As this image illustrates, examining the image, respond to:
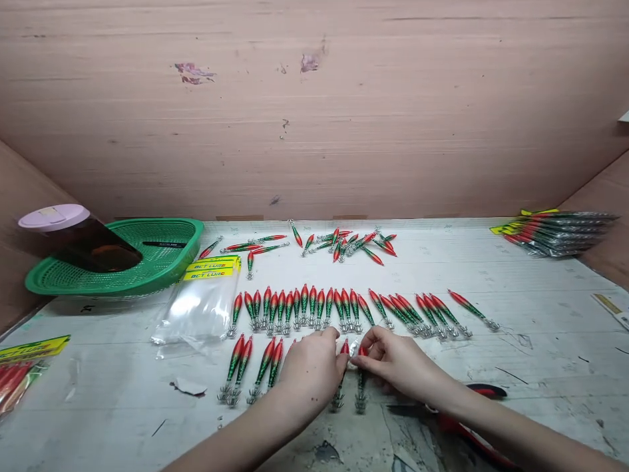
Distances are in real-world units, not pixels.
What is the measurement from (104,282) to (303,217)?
1.601ft

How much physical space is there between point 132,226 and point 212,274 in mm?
309

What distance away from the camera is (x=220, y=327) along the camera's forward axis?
1.226 ft

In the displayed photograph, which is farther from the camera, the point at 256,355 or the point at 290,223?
the point at 290,223

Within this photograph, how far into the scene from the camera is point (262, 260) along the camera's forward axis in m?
0.517

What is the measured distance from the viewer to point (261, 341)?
35.6 centimetres

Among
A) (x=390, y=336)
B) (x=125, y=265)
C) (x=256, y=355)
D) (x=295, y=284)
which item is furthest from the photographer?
(x=125, y=265)

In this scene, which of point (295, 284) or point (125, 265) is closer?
point (295, 284)

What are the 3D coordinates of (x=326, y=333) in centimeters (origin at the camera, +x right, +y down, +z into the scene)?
(1.7, 17.8, 28.6)

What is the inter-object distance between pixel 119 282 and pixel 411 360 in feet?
1.967

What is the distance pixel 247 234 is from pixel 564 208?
85.0cm

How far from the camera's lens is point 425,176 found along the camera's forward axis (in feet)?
1.469

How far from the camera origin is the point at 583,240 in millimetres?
457

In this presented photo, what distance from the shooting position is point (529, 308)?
15.57 inches

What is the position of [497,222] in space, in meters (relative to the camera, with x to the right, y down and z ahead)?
(0.540, -0.054, 0.599)

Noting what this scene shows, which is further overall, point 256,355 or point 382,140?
point 382,140

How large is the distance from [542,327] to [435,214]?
361mm

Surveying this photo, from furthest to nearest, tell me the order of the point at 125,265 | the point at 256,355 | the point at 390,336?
the point at 125,265 > the point at 256,355 > the point at 390,336

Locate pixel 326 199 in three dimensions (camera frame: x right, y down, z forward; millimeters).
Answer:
(29, -117, 502)

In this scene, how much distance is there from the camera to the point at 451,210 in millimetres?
534

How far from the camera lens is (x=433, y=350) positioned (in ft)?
1.097

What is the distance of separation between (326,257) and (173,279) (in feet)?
1.113

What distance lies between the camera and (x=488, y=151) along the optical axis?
1.304 feet
